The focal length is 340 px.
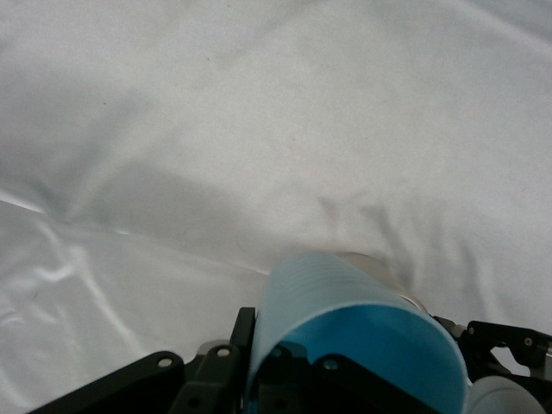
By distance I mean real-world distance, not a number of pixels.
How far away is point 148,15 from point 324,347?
0.980 ft

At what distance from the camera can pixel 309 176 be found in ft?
1.067

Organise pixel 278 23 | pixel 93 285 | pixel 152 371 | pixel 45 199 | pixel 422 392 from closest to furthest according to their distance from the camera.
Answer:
1. pixel 152 371
2. pixel 422 392
3. pixel 278 23
4. pixel 45 199
5. pixel 93 285

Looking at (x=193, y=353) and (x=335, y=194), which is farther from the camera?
(x=193, y=353)

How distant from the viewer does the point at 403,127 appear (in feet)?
1.040

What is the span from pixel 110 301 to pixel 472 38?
43.6cm

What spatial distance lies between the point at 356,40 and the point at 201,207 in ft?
0.692

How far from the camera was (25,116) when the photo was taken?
0.302m

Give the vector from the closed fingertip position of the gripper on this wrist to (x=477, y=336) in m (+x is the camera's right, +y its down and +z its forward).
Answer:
(0.151, 0.027, 0.070)

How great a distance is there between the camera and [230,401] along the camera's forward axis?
9.7 centimetres

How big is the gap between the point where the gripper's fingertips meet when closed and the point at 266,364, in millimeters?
54

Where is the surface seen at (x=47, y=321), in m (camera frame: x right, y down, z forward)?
(-0.247, 0.118, 0.353)

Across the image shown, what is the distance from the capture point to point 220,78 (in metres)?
0.301

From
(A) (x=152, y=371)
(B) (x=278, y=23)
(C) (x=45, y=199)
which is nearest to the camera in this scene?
(A) (x=152, y=371)

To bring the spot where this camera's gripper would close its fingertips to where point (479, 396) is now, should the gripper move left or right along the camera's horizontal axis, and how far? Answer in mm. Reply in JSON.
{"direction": "right", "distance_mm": 128}

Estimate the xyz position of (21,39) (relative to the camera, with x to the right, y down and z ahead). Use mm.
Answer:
(-222, -148, 287)

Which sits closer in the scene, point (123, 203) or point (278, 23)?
point (278, 23)

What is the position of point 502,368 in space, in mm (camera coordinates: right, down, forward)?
(152, 107, 225)

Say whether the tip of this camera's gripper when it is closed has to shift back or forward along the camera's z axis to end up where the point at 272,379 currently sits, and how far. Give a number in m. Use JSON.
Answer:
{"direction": "back", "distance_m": 0.066}

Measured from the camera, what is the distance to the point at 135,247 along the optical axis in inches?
13.25

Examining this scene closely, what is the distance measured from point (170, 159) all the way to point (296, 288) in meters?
0.218

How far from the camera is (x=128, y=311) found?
0.354 metres

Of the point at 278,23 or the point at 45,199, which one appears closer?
the point at 278,23

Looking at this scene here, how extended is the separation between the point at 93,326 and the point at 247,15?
34.7cm

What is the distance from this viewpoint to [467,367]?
0.231m

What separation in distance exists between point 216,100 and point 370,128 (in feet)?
0.478

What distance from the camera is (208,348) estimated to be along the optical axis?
0.410 feet
